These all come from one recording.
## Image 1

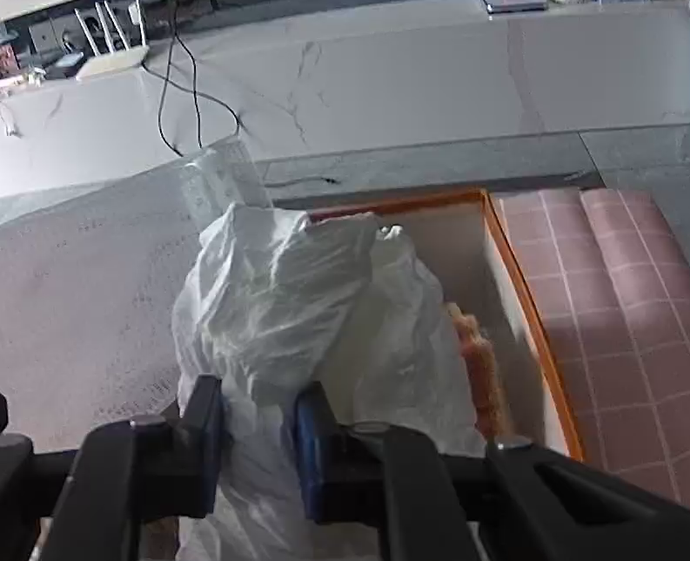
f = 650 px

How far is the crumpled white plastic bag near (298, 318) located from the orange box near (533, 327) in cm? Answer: About 19.5 cm.
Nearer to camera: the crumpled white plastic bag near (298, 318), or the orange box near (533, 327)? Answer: The crumpled white plastic bag is in front.
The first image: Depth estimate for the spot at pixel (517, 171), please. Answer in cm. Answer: Close to 141.3 cm.
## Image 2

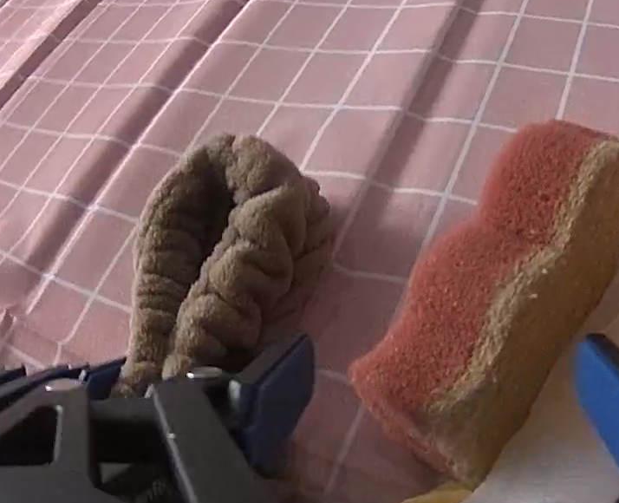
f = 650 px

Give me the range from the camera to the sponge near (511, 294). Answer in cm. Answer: 16.5 cm or so.
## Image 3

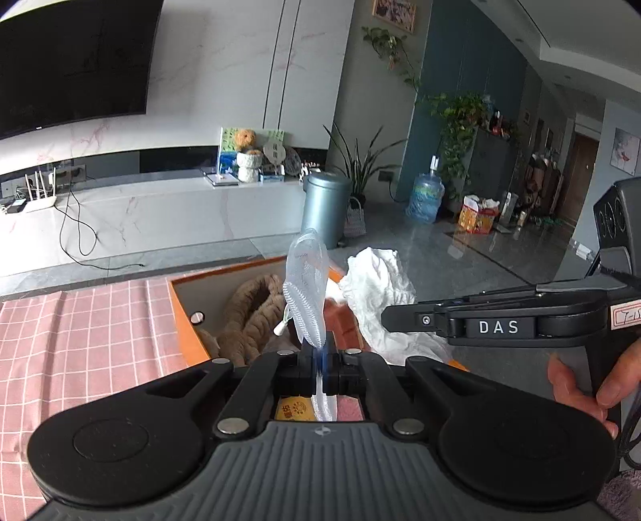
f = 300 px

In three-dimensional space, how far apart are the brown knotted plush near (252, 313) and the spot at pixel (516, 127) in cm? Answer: My estimate is 377.9 cm.
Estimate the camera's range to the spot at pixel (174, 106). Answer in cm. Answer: Close to 126.8 cm.
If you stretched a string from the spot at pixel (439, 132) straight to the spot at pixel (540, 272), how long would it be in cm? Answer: Best guess: 151.5 cm.
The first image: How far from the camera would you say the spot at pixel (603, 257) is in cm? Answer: Its depth is about 49.7 cm.
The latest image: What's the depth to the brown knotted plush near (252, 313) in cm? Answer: Maybe 38.5 cm.
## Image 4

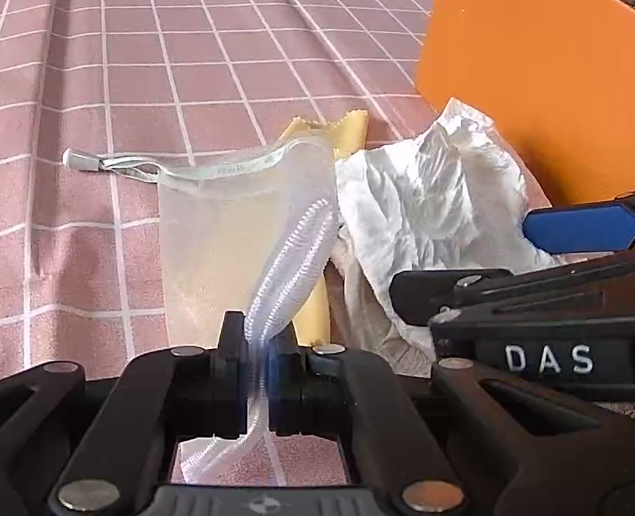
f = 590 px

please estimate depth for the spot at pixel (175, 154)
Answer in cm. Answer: Approximately 27.4 cm.
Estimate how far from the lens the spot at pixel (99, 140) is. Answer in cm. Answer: It's roughly 27.1 cm from the lens.
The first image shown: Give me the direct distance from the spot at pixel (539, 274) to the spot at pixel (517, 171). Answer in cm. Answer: Approximately 97.8 cm.
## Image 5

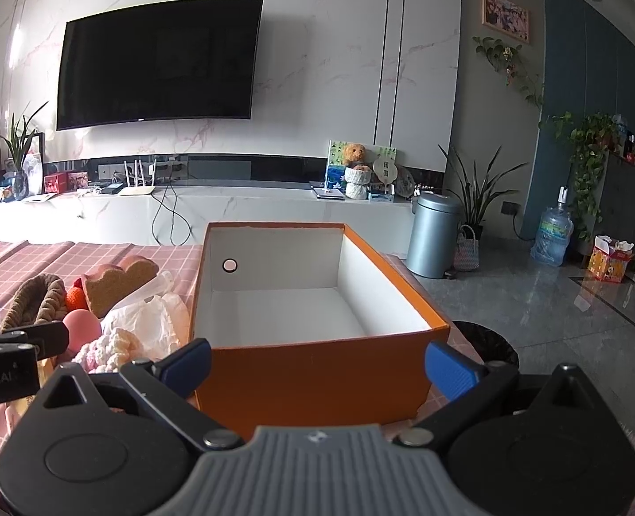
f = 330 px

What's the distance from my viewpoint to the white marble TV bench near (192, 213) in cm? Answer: 156.0 cm, roughly.
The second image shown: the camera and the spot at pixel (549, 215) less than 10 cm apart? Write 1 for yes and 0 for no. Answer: 0
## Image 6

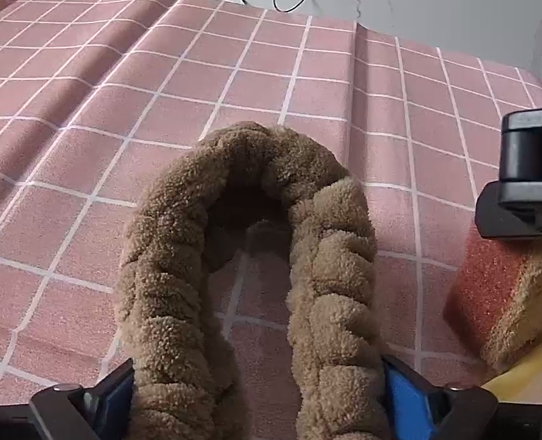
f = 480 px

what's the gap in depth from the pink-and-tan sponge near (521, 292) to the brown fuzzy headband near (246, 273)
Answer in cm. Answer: 5.0 cm behind.
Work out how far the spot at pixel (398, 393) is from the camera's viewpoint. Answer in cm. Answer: 11.5 cm.
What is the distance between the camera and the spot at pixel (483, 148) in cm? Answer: I'd say 28.2 cm.
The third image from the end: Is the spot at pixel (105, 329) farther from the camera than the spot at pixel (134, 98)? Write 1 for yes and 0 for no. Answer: 0
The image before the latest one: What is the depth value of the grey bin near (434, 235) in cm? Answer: The grey bin near (434, 235) sits about 154.3 cm away.
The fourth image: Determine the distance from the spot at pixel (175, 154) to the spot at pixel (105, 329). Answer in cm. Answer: Somewhere around 10.7 cm.
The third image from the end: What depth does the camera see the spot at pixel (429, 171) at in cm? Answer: I'd say 20.1 cm.
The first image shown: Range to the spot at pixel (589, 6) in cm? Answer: 135.5 cm or so.
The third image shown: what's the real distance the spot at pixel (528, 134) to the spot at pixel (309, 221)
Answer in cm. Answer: Looks like 389.7 cm.
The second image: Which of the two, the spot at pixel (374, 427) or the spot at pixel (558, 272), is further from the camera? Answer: My answer is the spot at pixel (374, 427).
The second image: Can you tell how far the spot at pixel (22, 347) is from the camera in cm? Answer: About 30.8 cm.
